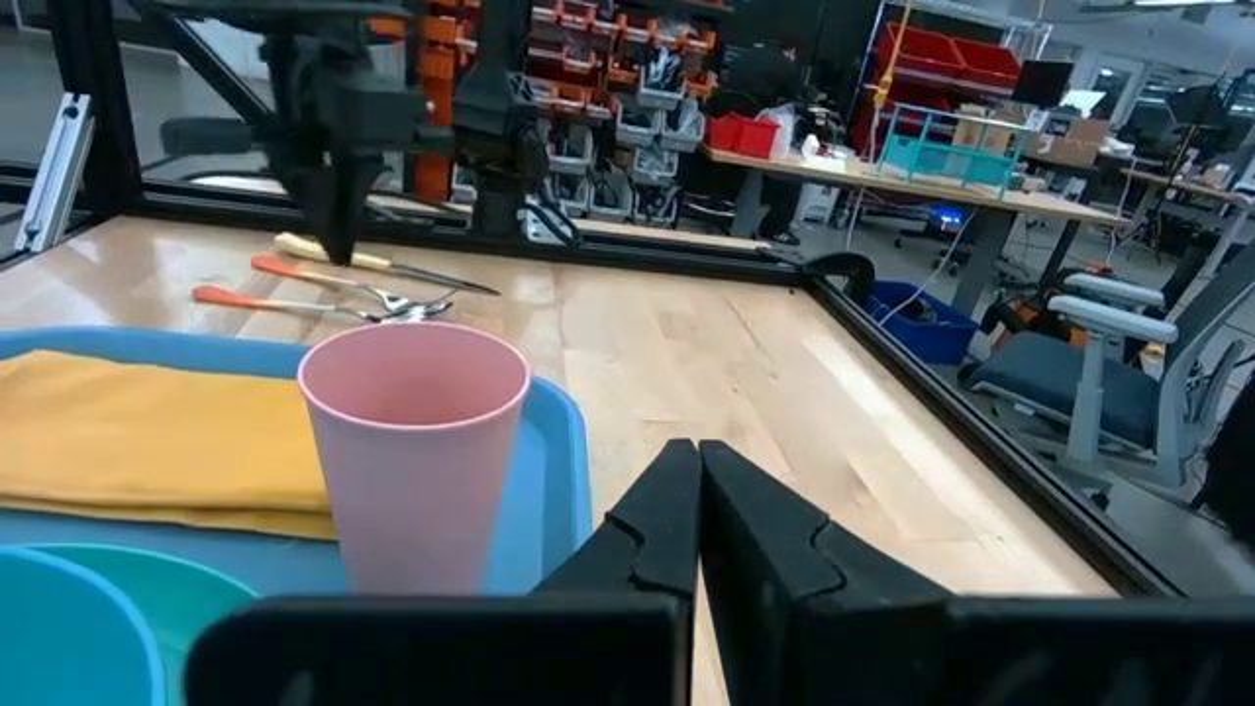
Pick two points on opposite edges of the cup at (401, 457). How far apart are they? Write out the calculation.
Real span ≈ 6.5 cm
Endpoints: (320, 457), (510, 457)
Apparent span = 510 - 320 = 190 px
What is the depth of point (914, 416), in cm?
49.2
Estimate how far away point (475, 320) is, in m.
0.51
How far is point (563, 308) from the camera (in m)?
0.56
